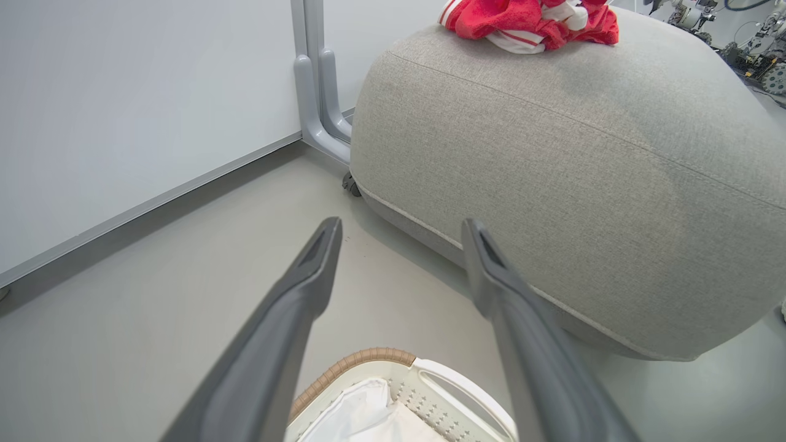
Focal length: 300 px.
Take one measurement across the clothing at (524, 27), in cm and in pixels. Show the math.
Real size ≈ 24.1 cm
Edge pixels: (445, 27), (618, 27)
Apparent size = 618 − 445 = 173 px
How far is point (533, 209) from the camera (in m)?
0.341
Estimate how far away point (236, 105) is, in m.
0.529
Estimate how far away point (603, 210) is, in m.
0.303
